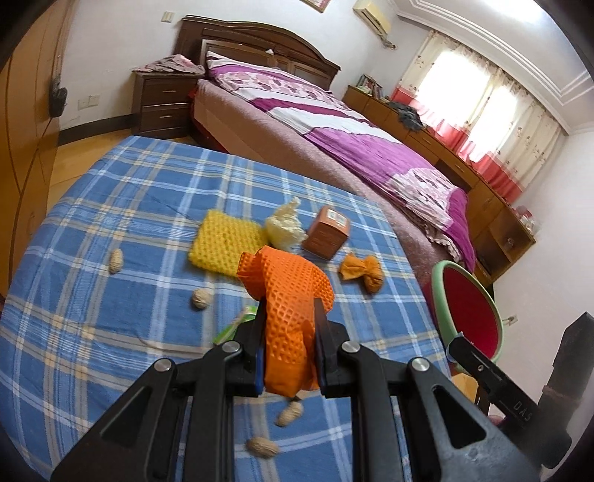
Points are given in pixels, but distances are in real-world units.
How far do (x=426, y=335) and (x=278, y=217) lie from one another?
275mm

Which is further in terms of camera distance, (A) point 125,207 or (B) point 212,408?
(A) point 125,207

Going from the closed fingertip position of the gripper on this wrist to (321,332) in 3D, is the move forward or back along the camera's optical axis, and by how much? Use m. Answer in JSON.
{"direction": "back", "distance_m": 0.045}

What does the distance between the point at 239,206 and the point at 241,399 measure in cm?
24.1

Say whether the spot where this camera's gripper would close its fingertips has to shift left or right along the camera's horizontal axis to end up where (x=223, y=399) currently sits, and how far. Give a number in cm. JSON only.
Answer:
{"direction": "left", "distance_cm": 2.0}

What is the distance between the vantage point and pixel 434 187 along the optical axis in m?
1.141

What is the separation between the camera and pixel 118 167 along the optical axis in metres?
0.260

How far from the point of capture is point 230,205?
0.303 metres

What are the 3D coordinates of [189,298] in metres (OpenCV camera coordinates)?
(-0.099, 0.050, 0.194)

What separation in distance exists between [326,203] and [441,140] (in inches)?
127.84

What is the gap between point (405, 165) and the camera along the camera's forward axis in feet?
3.931

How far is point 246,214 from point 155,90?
4.836 feet

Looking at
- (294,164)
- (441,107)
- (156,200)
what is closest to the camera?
(156,200)

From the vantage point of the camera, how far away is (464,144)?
88.87 inches

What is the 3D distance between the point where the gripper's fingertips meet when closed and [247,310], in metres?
0.088

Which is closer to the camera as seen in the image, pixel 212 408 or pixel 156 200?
pixel 212 408

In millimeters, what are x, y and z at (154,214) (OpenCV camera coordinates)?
(-169, -37, 239)

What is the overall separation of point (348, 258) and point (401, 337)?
131 mm

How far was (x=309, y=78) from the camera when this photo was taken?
2144mm

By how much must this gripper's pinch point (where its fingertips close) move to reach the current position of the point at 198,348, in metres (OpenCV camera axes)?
(-0.081, 0.053, 0.036)

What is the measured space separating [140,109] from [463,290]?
6.055 feet

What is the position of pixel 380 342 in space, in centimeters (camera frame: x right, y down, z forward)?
(10.4, 11.8, 24.4)

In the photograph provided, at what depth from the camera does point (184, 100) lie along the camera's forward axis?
4.075ft

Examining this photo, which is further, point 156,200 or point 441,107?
point 441,107

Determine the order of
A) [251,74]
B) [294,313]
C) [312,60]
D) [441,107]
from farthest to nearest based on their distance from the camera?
[441,107] → [312,60] → [251,74] → [294,313]

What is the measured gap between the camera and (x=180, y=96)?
3.923ft

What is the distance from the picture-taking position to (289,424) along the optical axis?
14.9 centimetres
